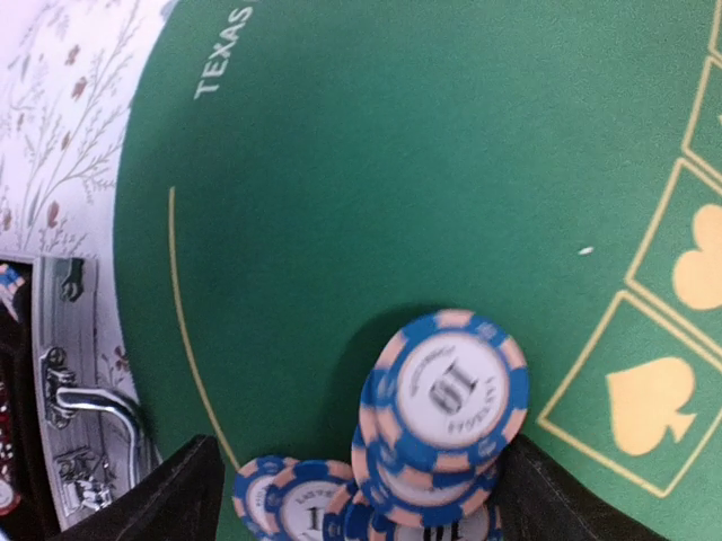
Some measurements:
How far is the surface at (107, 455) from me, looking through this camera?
141 mm
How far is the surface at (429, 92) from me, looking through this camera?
105 mm
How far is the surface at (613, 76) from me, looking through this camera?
89 mm
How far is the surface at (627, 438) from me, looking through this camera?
83 mm
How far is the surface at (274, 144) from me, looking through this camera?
119 mm
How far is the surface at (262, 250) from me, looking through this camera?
118 mm
